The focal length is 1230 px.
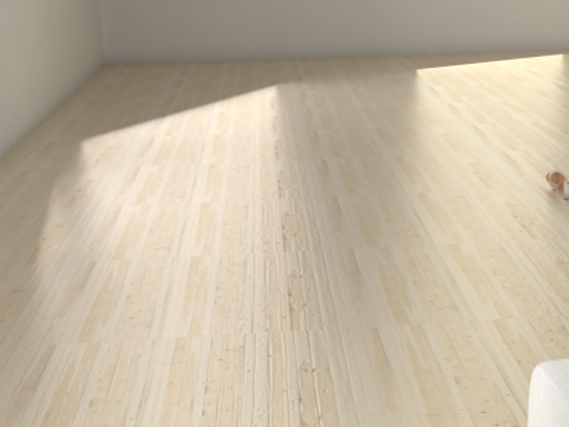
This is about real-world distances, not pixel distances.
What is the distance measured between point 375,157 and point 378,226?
1468 mm

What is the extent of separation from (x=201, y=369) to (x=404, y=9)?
318 inches

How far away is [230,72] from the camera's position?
32.9ft

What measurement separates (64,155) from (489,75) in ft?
12.9

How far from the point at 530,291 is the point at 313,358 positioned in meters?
0.85

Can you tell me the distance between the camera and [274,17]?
35.7 ft

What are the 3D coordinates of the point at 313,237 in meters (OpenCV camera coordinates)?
(0.11, 0.09, 4.55)

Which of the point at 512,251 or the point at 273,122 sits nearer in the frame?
the point at 512,251

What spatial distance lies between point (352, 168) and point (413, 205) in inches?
34.9

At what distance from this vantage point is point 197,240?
4.59m

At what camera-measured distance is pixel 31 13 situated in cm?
758

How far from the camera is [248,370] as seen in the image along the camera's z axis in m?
3.19

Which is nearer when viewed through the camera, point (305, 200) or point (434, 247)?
point (434, 247)

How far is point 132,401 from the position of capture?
3.02 m

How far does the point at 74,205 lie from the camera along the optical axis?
208 inches

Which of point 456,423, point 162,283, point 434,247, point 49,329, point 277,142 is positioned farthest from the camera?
point 277,142

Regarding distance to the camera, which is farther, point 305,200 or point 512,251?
point 305,200

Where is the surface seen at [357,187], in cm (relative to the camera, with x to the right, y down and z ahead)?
(32, -11, 540)

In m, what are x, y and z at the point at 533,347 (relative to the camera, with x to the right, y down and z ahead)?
(0.67, 0.36, 3.25)

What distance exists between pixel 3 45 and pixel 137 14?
13.9ft

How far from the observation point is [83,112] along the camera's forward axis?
26.3 feet

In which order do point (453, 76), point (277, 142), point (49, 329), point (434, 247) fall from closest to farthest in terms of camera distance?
point (49, 329) → point (434, 247) → point (277, 142) → point (453, 76)

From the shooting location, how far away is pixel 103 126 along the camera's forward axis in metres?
7.42
